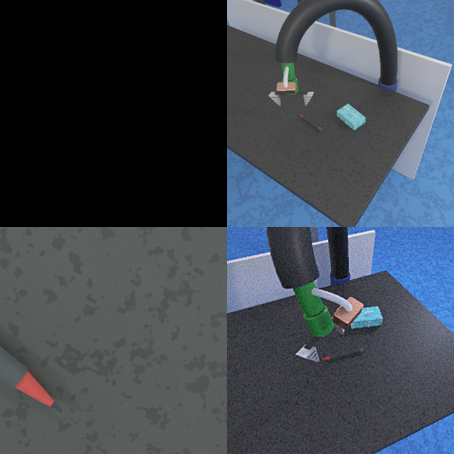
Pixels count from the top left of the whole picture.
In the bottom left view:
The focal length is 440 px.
how far between the surface at x=141, y=258 and the surface at x=148, y=409
Give it in mm. Answer: Somewhere around 83 mm.
How far from the camera would you say the surface at x=148, y=409 is? Give it in mm. Answer: Roughly 248 mm from the viewpoint.
camera to the surface at x=133, y=375 distance pls
Give it in mm. Answer: Close to 242 mm.
